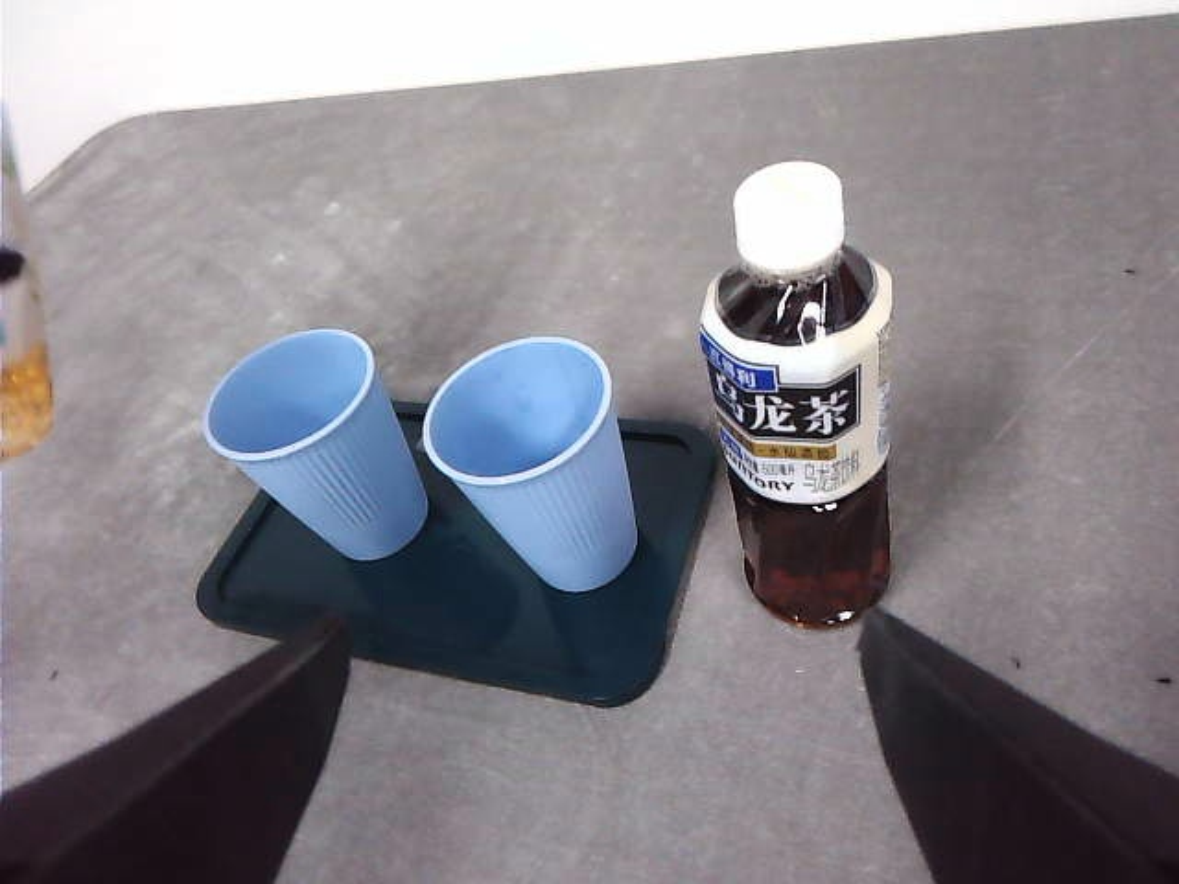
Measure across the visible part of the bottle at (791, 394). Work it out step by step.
Real size ≈ 5.6 cm
Edges: (713, 394), (888, 395)
Size in pixels = √((888 − 713)² + (395 − 394)²) = 175 px
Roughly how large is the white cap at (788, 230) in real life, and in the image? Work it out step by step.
Real size ≈ 3.3 cm
Edges: (788, 162), (788, 273)
Size in pixels = 273 − 162 = 111 px
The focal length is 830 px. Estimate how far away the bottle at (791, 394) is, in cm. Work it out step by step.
Distance from the camera = focal length × real size ÷ size in pixels = 830 × 5.6 ÷ 175 = 26.6 cm
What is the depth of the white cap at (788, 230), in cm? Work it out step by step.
Distance from the camera = focal length × real size ÷ size in pixels = 830 × 3.3 ÷ 111 = 24.7 cm
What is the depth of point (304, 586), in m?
0.443
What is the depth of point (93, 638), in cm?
45.7
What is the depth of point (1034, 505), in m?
0.383
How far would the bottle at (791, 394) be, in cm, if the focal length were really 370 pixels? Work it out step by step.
Distance from the camera = focal length × real size ÷ size in pixels = 370 × 5.6 ÷ 175 = 11.8 cm
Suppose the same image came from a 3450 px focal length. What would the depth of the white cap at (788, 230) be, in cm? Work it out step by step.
Distance from the camera = focal length × real size ÷ size in pixels = 3450 × 3.3 ÷ 111 = 102.6 cm
